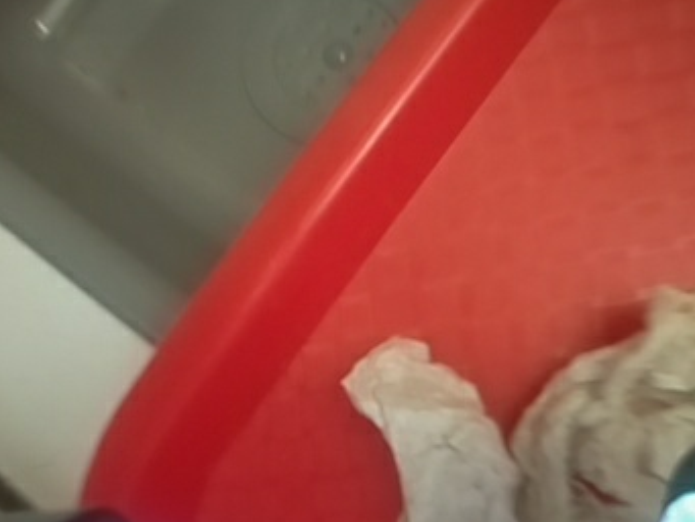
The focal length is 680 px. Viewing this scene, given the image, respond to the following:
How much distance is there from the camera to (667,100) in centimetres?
12.2

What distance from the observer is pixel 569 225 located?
0.121m

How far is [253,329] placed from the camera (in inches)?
4.57

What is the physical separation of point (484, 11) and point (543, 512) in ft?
0.279

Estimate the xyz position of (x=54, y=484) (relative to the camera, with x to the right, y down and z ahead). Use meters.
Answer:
(-0.061, 0.046, 0.139)

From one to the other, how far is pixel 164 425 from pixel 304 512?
0.099 feet

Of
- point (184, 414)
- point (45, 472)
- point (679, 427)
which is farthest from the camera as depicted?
point (45, 472)

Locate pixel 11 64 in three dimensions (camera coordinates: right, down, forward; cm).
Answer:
(-8.6, -5.0, 17.9)

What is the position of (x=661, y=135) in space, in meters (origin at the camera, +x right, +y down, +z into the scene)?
(0.058, -0.024, 0.121)

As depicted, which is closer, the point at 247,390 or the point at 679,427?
the point at 679,427

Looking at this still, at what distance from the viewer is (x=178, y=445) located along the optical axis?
116 millimetres

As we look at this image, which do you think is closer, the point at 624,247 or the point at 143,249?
the point at 624,247

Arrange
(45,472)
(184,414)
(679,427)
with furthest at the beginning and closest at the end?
(45,472)
(184,414)
(679,427)

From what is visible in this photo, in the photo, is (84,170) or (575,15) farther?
(84,170)

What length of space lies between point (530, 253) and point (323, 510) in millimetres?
60

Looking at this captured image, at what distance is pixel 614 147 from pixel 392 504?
0.253 ft

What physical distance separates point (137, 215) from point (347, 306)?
56mm

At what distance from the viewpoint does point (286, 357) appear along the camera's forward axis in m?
0.124

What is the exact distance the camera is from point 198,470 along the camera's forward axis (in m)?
0.122

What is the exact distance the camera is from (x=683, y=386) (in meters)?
0.094

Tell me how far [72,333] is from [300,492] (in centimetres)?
6.0

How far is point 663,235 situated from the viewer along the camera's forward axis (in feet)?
0.385

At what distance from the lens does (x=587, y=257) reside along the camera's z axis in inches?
4.69
